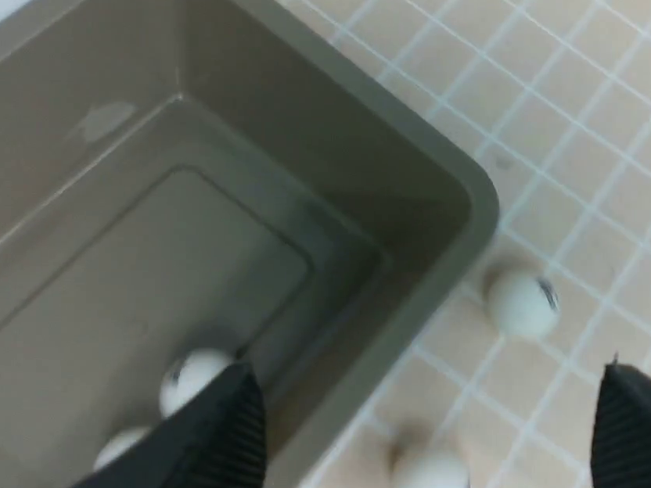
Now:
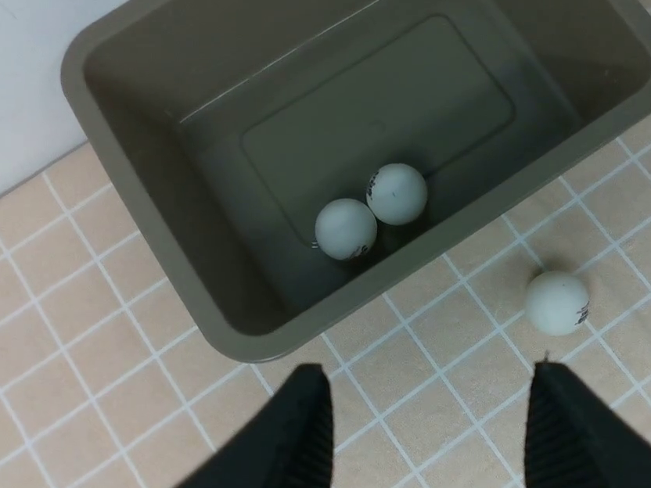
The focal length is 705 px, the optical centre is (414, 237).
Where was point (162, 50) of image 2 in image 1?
out of view
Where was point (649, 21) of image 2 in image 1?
[446, 142]
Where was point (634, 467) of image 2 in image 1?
on the gripper
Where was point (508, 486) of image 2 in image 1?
out of view
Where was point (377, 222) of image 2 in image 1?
hidden
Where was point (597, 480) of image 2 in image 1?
on the gripper
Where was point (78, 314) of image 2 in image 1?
out of view
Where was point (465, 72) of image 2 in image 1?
[244, 229]
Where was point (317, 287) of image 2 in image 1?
out of view
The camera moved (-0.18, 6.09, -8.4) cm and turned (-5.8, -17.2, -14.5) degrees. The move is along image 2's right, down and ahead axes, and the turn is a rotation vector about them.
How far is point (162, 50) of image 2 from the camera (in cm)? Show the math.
In image 1: out of view, so can't triangulate
Depth by eye ~ 43.5 cm
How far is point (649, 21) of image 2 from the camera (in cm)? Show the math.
In image 1: (446, 142)
Lens distortion: small
Without the rotation = (446, 142) rotated by (5.8, 17.2, 14.5) degrees = (704, 100)
Parallax in y = 100 - 21 = 79 px
Pixels from centre = 100 - 237 = -137 px
Depth = (focal length * move down - pixels from centre * move ahead) / parallax = (705 * 6.09 - (-137) * (-8.4)) / 79 = (4293.45 - 1150.8) / 79 = 3142.65 / 79 = 39.8 cm
